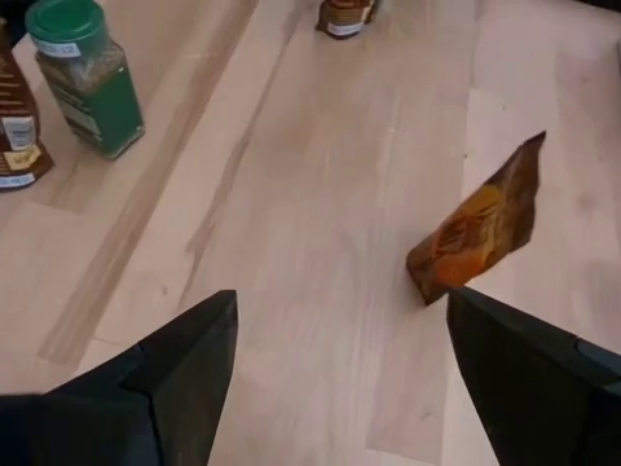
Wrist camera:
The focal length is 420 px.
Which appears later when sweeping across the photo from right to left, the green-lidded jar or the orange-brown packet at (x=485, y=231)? the green-lidded jar
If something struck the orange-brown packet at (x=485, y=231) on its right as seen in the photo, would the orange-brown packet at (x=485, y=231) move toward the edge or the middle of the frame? the middle
